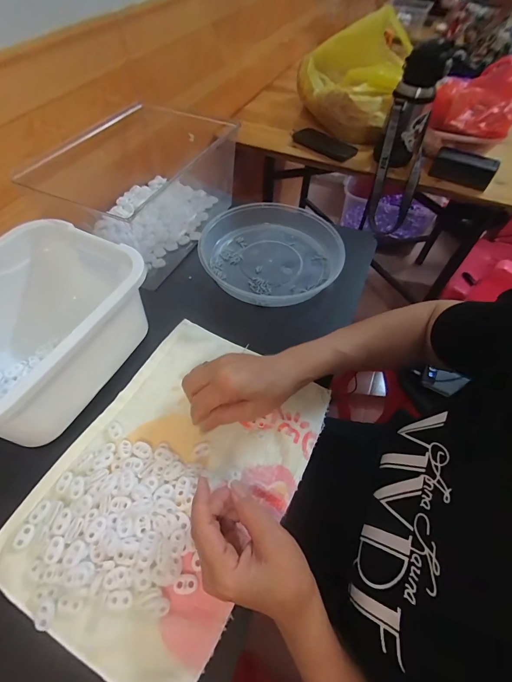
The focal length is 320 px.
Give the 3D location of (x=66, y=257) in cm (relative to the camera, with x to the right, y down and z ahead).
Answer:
(-26.4, -11.7, 44.6)

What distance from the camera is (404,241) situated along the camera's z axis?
5.400 feet

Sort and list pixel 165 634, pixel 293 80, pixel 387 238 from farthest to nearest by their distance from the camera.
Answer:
pixel 387 238, pixel 293 80, pixel 165 634

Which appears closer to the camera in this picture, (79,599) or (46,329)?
(79,599)

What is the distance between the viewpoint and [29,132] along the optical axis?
1.492ft

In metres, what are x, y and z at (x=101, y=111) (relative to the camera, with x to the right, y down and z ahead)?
(-0.273, -0.407, 0.566)

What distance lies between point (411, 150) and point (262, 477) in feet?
2.684

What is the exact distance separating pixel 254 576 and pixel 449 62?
2.991 feet

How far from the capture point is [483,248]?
4.338 ft

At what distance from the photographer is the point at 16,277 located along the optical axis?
1.369 feet

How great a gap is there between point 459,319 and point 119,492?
124.7 cm

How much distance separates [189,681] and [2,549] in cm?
20.9

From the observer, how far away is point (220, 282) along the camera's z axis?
0.488 metres

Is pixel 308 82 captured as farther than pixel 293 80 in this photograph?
No

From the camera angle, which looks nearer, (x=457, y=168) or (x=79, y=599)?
(x=79, y=599)

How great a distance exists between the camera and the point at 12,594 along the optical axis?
0.953 ft

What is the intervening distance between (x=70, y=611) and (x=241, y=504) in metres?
0.177

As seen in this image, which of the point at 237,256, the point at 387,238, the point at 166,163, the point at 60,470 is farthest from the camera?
the point at 387,238

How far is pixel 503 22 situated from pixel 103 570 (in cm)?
279.1

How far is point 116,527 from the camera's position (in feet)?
1.015

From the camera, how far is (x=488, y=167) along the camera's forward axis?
0.717m

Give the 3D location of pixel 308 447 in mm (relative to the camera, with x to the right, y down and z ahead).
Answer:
(62, 125, 374)

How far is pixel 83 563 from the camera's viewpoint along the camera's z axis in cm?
29.1
